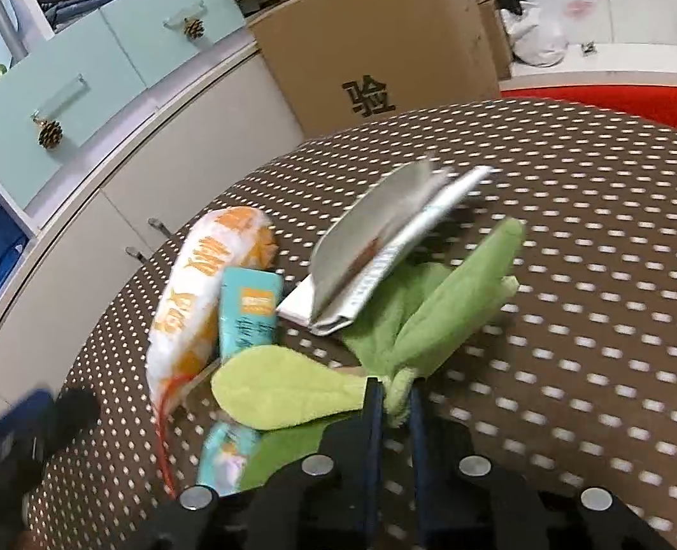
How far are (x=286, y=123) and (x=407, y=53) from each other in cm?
36.7

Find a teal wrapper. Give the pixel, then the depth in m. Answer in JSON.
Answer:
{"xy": [251, 307], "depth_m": 0.187}

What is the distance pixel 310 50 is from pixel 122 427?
0.82m

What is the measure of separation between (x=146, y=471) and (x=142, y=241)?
0.57m

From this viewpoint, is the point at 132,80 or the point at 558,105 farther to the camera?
the point at 132,80

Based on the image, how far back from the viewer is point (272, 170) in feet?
1.15

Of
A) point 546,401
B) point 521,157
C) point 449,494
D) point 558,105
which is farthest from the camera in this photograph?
point 558,105

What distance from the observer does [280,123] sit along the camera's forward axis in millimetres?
929

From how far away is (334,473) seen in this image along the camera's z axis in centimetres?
7.4

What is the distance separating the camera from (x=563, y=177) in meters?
0.18

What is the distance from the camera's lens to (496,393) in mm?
128

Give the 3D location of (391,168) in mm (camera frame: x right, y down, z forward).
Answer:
(35, -74, 262)

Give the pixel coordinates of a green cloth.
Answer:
(432,314)

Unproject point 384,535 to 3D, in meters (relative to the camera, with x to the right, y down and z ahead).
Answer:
(0.013, 0.088, 0.111)

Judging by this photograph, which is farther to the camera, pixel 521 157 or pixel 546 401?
pixel 521 157

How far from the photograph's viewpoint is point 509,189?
0.20 m

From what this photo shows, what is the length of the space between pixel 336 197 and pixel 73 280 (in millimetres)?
533

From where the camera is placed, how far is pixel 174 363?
17.5 cm

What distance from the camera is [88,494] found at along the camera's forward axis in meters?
0.19
